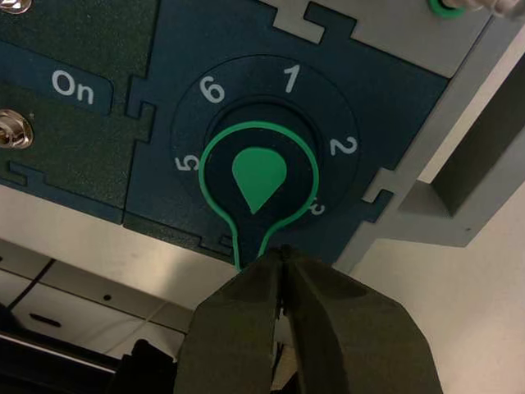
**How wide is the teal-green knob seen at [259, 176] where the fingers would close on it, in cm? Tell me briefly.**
The teal-green knob seen at [259, 176] is approximately 4.1 centimeters in width.

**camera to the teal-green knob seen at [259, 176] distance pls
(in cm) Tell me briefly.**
The camera sees the teal-green knob seen at [259, 176] at a depth of 11.7 centimeters.

